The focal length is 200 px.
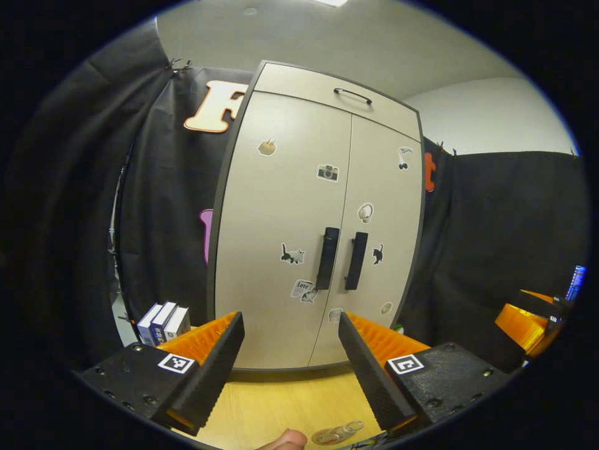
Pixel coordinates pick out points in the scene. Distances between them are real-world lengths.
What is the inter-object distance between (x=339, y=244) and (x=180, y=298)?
2.206 feet

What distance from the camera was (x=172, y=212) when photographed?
622 millimetres

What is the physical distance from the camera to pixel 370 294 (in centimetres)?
45.7

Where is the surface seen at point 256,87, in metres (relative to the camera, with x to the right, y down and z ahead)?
(-0.097, -0.368, 0.354)

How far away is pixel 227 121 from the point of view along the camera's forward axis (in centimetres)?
62.3

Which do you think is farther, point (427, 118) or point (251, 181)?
point (427, 118)

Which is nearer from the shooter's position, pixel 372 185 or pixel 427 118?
pixel 372 185

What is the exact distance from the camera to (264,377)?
0.460 meters

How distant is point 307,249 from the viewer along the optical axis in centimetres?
40.4

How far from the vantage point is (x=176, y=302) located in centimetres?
63.4

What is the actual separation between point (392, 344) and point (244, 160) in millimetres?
386

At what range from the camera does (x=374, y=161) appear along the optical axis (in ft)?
1.428

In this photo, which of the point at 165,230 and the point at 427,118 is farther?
the point at 427,118

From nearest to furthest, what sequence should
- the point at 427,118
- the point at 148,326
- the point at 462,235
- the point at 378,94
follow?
the point at 148,326 < the point at 378,94 < the point at 462,235 < the point at 427,118

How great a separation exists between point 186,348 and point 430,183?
1.286 m

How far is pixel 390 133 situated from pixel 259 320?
620 millimetres

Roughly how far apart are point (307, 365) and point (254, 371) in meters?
0.150

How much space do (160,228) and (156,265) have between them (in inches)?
6.54

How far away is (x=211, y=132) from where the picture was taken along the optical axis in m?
0.616

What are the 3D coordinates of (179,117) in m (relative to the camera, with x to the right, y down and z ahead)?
(-0.465, -0.486, 0.570)

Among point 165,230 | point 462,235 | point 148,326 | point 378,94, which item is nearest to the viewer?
point 148,326

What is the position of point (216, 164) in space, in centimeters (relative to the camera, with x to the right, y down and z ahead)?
(-29.5, -24.8, 64.4)

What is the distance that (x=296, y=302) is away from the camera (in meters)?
0.408
